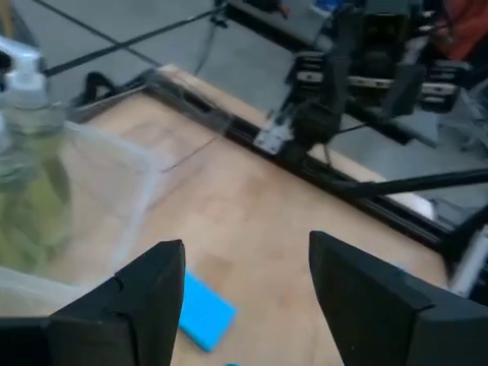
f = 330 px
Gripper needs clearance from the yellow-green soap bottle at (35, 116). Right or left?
right
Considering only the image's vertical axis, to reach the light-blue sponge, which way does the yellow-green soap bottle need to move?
down
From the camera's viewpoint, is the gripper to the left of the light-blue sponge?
no
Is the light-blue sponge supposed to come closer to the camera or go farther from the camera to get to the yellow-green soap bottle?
closer
